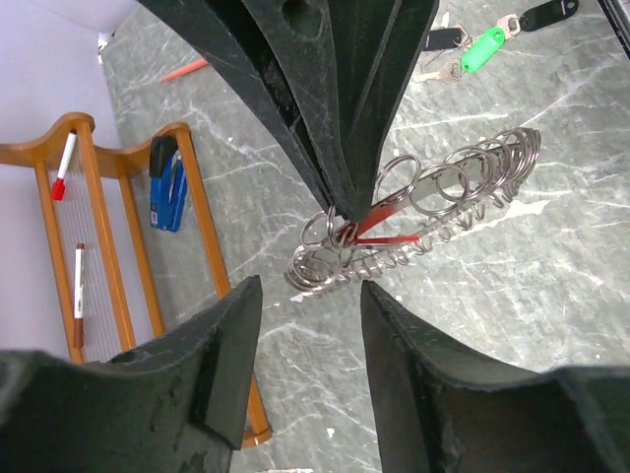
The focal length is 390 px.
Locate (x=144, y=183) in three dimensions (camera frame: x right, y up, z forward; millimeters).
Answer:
(-304, 99, 687)

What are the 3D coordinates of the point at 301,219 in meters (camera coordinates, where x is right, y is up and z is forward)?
(-0.017, 0.027, 0.523)

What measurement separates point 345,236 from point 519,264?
0.307m

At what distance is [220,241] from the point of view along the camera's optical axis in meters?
0.601

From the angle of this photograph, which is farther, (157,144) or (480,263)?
(157,144)

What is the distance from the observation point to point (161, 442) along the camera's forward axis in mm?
62

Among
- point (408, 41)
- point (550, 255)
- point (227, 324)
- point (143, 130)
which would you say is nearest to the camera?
point (227, 324)

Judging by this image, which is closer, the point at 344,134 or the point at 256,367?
the point at 344,134

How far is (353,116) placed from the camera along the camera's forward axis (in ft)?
0.382

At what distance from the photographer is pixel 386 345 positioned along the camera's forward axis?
96mm

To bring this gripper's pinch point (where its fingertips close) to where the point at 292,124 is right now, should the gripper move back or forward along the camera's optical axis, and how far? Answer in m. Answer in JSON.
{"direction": "back", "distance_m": 0.036}

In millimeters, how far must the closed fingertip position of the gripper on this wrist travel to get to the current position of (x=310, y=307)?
375

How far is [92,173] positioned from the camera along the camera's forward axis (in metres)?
0.503

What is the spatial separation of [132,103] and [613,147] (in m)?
0.739

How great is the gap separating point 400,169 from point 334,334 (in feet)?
0.728

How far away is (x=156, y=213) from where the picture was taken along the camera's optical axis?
0.615 meters

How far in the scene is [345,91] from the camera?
11.2 centimetres

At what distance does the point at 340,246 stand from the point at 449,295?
12.19 inches

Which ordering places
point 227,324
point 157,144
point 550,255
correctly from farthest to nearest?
point 157,144 → point 550,255 → point 227,324

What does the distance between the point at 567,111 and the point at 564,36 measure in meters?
0.072

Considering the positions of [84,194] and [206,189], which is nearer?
[84,194]

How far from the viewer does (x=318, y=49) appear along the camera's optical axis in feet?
0.277

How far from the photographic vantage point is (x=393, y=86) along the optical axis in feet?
0.420

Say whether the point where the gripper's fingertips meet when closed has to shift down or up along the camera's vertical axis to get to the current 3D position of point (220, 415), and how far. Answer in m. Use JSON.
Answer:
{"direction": "down", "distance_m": 0.023}

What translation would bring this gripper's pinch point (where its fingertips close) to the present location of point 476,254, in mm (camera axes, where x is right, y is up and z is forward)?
(171, 2, 259)

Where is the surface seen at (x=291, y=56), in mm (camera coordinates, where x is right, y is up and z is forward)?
(-5, 42, 88)

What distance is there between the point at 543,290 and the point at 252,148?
414 mm
